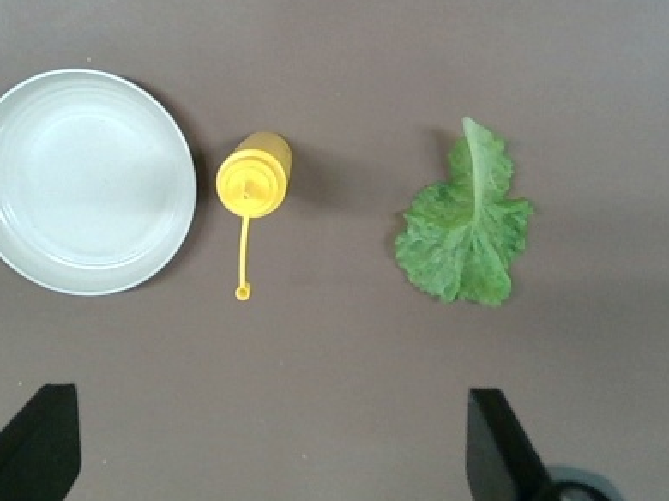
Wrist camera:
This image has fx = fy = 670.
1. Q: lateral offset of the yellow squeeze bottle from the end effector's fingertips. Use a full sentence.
To line the gripper up with the yellow squeeze bottle, it needs to move 3.3 centimetres left.
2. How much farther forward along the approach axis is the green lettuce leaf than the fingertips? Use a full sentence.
Moving straight along its axis, the tool tip reaches the level of the green lettuce leaf after 41.0 centimetres.
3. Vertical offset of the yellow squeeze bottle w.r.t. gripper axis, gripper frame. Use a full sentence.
In the gripper frame, the yellow squeeze bottle's up/down displacement from the approach line is 1.8 centimetres up.
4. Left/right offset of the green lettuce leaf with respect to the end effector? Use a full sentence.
The TCP must translate sideways to align with the green lettuce leaf, by 13.6 centimetres right.
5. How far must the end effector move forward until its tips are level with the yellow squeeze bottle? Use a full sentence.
The along-axis distance from the fingertips to the yellow squeeze bottle works out to 27.9 centimetres.
